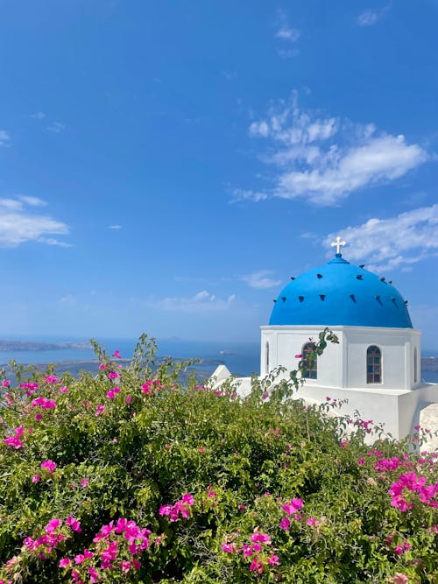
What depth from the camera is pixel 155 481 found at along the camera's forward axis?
313 cm

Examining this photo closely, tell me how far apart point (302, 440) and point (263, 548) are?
1.62 m

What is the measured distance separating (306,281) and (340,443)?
26.5 ft

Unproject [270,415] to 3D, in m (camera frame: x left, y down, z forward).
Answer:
(-0.69, 1.67, 4.55)

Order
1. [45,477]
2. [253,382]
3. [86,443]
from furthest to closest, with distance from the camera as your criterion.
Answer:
[253,382], [86,443], [45,477]

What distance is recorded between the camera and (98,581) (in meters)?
2.41

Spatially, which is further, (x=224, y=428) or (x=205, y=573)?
(x=224, y=428)

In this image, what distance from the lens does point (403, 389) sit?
11289 mm

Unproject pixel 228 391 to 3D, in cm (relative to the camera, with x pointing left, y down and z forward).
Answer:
(-16, 172, 582)

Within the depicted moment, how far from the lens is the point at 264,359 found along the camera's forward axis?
527 inches

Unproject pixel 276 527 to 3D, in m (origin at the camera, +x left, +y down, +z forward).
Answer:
(-0.47, 1.92, 2.75)

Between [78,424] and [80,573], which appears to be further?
[78,424]

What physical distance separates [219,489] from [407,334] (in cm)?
1087

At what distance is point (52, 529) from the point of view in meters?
2.43

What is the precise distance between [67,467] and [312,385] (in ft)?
31.2

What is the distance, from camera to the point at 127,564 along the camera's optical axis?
2.40 m

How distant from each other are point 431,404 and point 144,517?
11.8 metres

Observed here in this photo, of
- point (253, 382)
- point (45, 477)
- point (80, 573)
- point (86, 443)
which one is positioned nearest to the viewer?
point (80, 573)

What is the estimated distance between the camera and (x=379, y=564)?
8.70ft

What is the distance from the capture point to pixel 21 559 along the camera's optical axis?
2.33m

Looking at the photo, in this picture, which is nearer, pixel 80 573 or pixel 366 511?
pixel 80 573

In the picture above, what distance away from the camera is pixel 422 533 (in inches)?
106

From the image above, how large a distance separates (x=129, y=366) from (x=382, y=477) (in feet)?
9.84
